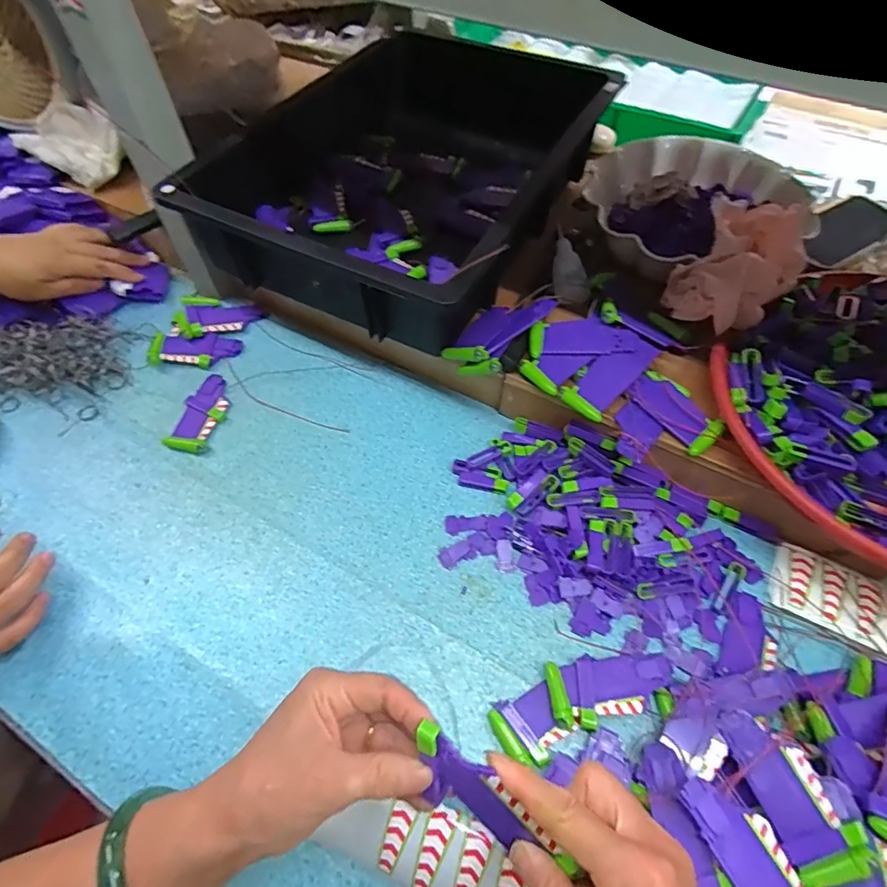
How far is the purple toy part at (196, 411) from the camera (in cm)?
50.8
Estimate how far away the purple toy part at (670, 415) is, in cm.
42.9
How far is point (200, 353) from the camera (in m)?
0.538
